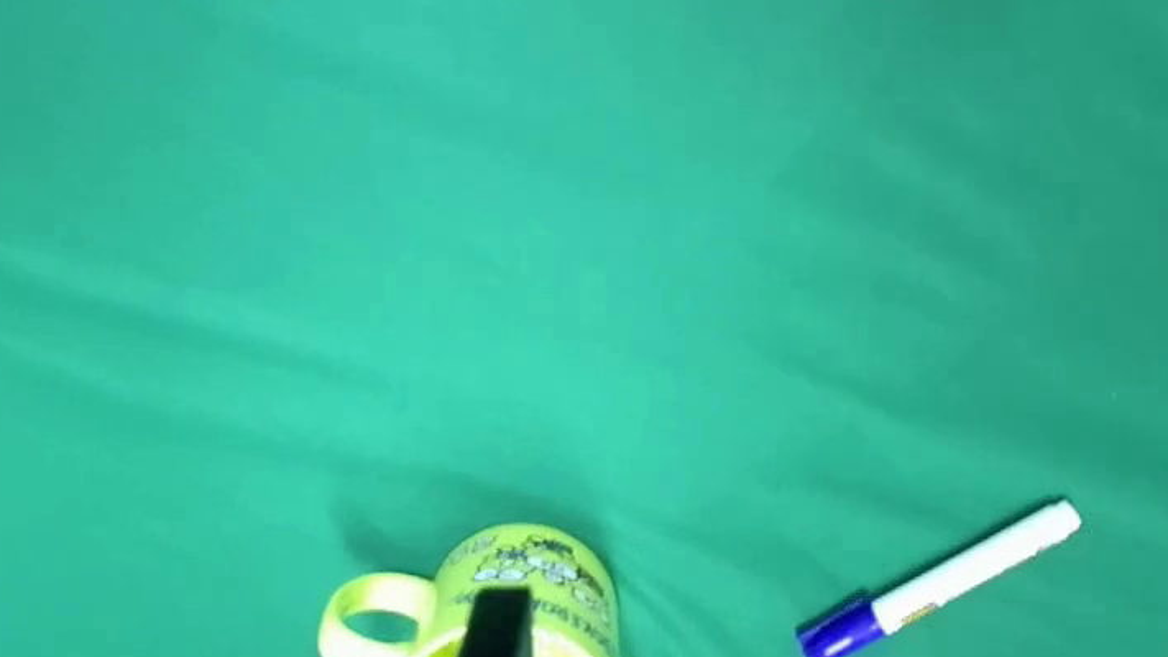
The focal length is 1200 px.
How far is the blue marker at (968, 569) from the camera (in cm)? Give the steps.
True span: about 13.3 cm
Opposite edges: (802, 649), (1079, 517)
Span in pixels = sqrt((1079 - 802)^2 + (649 - 517)^2) = 307 px
Depth = focal length * true span / span in pixels = 1200 * 13.3 / 307 = 52.0 cm
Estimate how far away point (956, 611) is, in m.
0.546
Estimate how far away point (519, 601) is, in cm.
14.9
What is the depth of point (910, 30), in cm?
45.8
